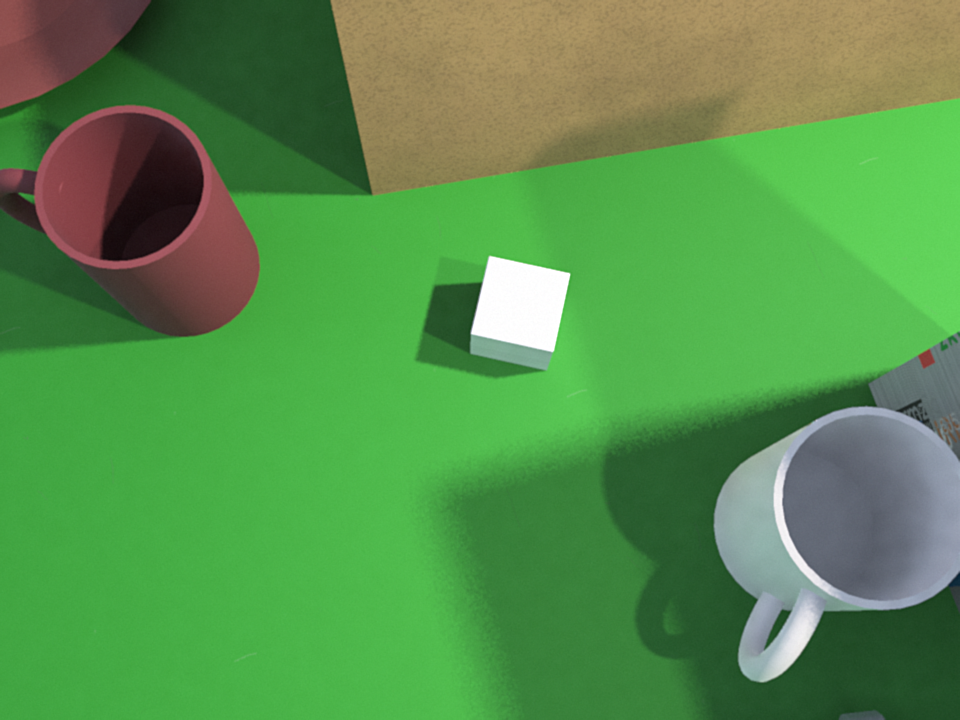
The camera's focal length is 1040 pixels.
Operator: Give the 3D distance separating the surface at x=21, y=520 and the mug at pixel x=842, y=523. Tell me briefly.
Robot: I'd say 0.370 m.
Operator: What is the distance between the surface at x=792, y=515 and the surface at x=771, y=539, measured point to point? Tell me briefly.
Robot: My estimate is 0.086 m.
Operator: What distance separates the cube at pixel x=518, y=313 from the camera? Tell me briefly.
Robot: Maybe 0.456 m.
Operator: What depth would a depth sensor at the camera report for the surface at x=21, y=520? Tell me briefly.
Robot: Estimated at 0.467 m.
Operator: What's the camera's distance to the surface at x=707, y=257? Tell me briefly.
Robot: That's 0.502 m.
